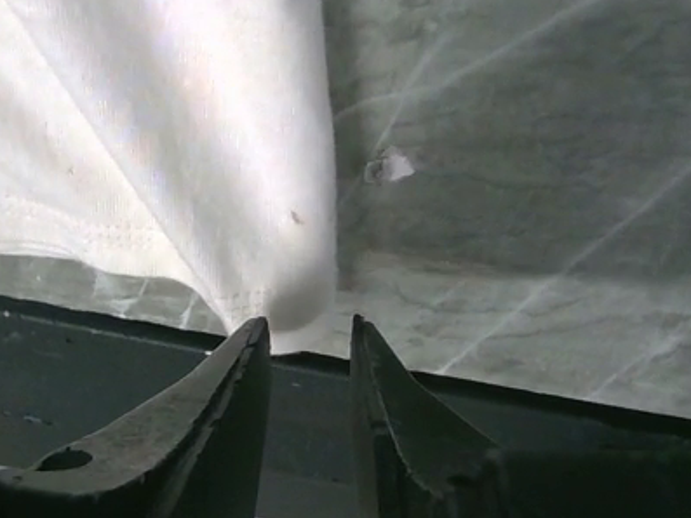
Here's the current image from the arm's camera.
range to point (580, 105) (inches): 4.8
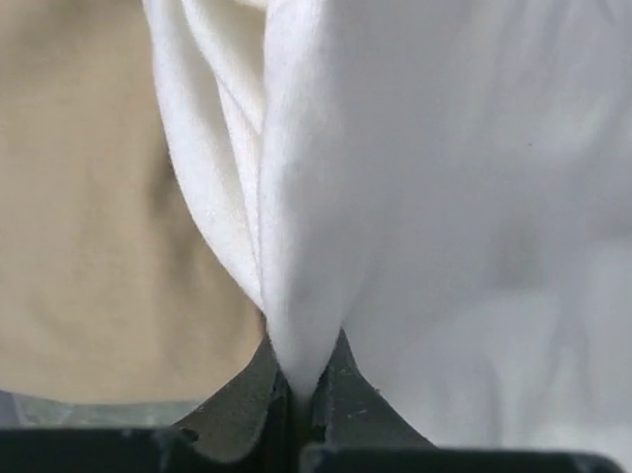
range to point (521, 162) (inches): 6.7
